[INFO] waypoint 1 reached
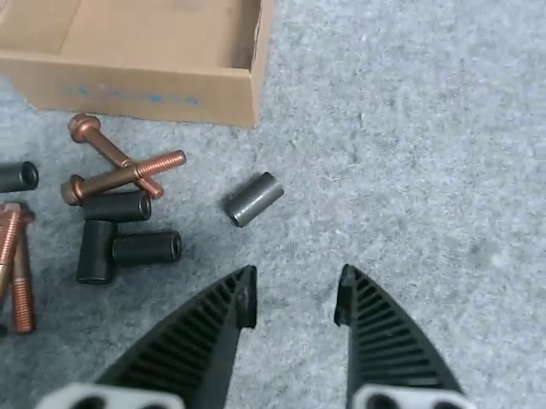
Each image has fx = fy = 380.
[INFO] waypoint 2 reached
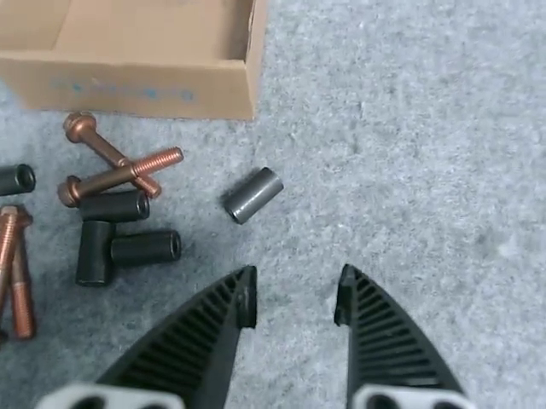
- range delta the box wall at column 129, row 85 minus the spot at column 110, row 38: -0.053 m.
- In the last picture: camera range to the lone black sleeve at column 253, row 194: 0.219 m.
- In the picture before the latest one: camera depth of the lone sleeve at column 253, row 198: 0.224 m.
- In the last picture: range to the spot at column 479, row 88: 0.257 m.
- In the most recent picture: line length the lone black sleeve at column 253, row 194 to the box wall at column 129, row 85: 0.096 m.
